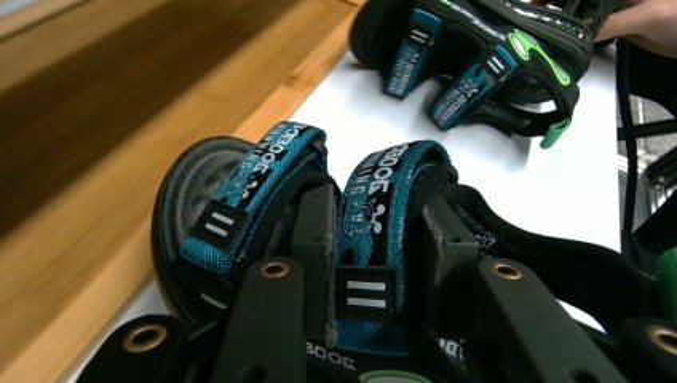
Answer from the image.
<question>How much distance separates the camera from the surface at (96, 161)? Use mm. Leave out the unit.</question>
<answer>207</answer>
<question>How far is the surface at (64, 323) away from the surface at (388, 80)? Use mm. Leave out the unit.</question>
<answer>248</answer>
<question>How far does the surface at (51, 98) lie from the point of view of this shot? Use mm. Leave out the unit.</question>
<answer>228</answer>
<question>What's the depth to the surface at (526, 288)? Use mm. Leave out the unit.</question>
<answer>64</answer>
